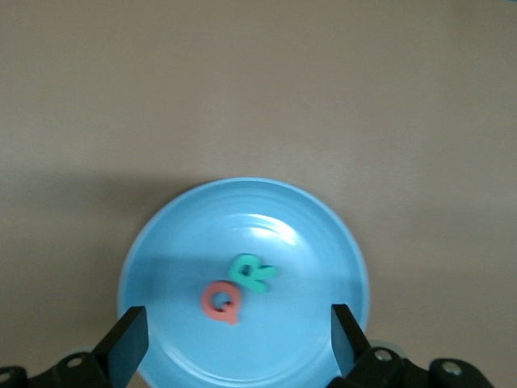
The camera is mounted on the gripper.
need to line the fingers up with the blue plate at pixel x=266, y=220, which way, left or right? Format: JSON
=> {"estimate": "right"}
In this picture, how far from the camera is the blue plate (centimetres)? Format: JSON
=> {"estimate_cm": 26.5}
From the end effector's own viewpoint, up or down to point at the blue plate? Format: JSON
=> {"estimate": "up"}
